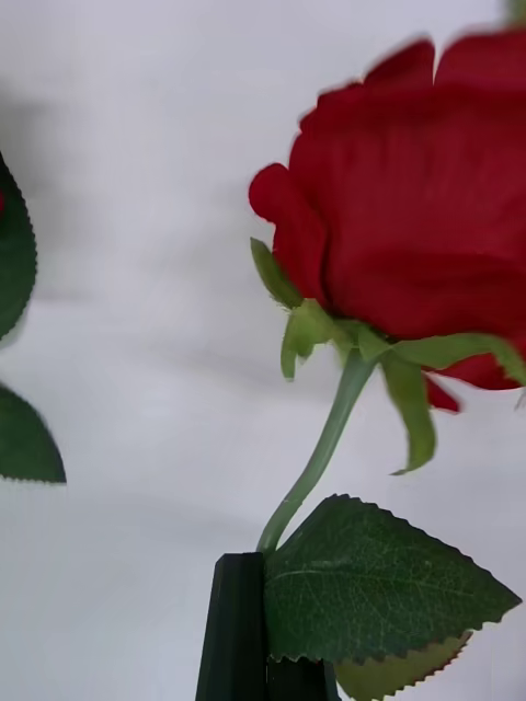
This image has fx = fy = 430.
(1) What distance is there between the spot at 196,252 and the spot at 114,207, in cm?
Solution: They're about 3.6 centimeters apart.
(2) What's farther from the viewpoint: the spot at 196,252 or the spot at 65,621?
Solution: The spot at 65,621.
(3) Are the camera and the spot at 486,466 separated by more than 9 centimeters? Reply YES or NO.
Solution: YES
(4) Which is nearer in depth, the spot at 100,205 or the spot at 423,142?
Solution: The spot at 423,142 is closest.
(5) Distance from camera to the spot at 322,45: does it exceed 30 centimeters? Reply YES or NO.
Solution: NO
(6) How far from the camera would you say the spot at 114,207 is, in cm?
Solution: 16.4 centimeters, roughly.
